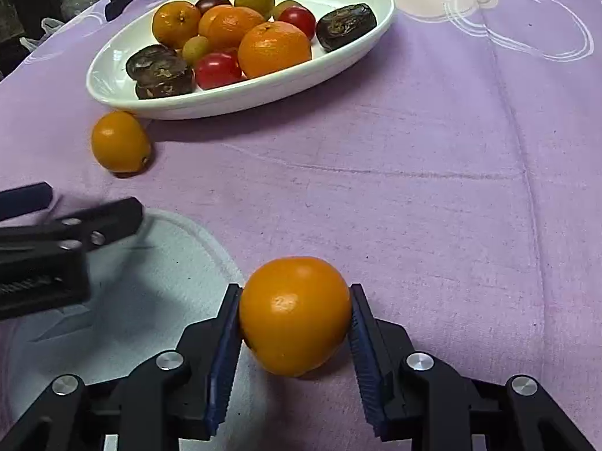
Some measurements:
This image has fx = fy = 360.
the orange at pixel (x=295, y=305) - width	3.3 centimetres
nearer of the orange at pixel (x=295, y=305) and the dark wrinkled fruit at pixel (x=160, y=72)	the orange
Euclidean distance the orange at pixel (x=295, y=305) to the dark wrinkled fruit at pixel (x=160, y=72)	19.9 centimetres
